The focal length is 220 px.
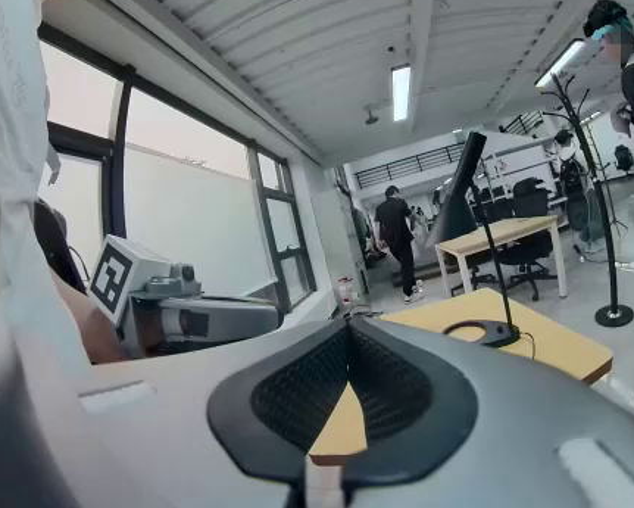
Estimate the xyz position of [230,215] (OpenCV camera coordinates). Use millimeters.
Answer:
(-902, -373, 2228)

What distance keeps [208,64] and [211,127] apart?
70.3 cm

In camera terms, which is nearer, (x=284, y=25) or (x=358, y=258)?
(x=284, y=25)

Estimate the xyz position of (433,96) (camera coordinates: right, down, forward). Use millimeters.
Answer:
(1819, -2461, 2640)

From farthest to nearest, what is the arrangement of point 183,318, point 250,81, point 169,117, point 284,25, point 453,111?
point 453,111 > point 250,81 > point 169,117 > point 284,25 > point 183,318

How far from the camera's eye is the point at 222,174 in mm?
2182

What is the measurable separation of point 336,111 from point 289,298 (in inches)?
106.32

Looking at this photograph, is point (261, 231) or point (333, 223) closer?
point (261, 231)

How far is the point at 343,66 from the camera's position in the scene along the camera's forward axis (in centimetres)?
189.9

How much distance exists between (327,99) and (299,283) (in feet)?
8.796

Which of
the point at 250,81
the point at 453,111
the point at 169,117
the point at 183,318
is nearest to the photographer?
the point at 183,318

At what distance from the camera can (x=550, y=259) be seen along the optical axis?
2019mm

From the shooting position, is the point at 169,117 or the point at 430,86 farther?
the point at 430,86

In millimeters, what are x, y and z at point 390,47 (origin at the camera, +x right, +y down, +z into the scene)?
(731, -2160, 1632)

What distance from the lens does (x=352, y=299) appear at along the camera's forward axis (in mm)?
3223

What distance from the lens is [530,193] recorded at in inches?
64.95

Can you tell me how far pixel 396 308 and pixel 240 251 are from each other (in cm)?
203.8

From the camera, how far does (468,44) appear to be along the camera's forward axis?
59.33 inches

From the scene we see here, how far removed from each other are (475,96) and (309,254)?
13.328ft

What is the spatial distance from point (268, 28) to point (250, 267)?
230.6cm

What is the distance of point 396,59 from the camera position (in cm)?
181.8

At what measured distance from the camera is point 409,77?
170.4cm

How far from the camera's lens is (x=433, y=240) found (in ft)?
1.671
